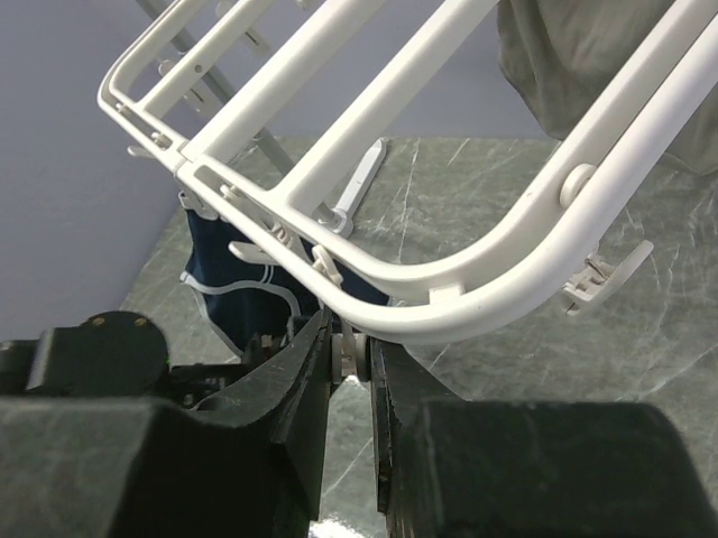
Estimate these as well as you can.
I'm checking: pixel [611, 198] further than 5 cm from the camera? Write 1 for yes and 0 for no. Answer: 1
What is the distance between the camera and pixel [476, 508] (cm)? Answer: 2.9
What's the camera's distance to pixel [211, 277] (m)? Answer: 0.331
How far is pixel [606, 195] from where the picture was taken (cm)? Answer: 10.1
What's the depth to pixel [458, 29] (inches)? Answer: 7.0
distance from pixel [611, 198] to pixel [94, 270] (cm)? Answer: 98.7
